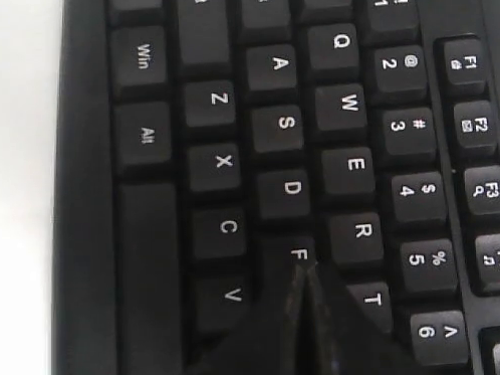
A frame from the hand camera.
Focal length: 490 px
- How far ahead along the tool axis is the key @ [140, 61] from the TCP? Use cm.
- 4.8 centimeters
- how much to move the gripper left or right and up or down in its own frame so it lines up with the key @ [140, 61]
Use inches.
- 1.9 inches left, 2.2 inches up
